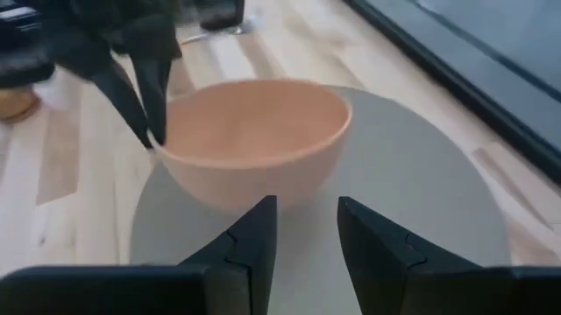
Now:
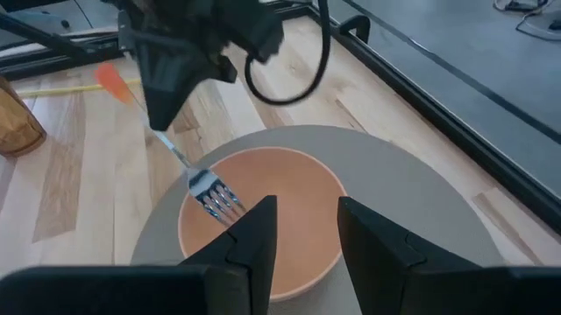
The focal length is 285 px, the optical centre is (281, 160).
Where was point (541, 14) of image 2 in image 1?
out of view
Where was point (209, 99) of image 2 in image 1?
[204, 61]
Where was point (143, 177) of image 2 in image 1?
hidden
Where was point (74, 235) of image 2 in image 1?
[76, 199]
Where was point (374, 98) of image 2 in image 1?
[376, 56]
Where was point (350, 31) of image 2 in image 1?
out of view
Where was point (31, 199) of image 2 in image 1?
[31, 166]
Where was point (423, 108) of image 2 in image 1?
[427, 65]
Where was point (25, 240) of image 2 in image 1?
[30, 204]
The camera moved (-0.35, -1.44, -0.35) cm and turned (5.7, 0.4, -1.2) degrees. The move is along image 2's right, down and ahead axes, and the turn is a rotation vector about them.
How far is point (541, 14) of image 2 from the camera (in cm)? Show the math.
Match in image 1: out of view, so can't triangulate
Estimated depth ≈ 257.5 cm
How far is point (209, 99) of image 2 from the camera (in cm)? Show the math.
Match in image 1: (204, 61)
Lens distortion: small
Without the rotation = (204, 61) rotated by (-5.7, -0.4, 1.2) degrees = (206, 90)
Parallax in y = 90 - 99 = -9 px, too small to triangulate
Estimated depth ≈ 47.9 cm
